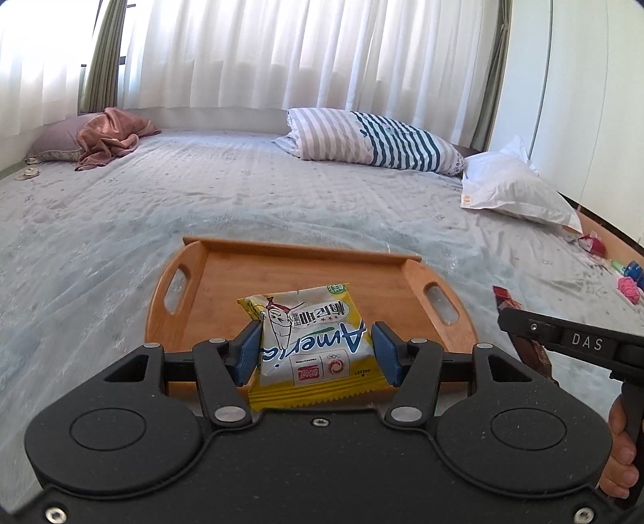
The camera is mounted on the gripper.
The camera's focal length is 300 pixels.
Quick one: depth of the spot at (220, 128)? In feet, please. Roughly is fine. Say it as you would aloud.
five feet

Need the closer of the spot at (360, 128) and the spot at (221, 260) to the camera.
the spot at (221, 260)

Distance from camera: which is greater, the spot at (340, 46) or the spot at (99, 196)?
the spot at (340, 46)

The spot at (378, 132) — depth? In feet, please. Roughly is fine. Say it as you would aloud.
four feet

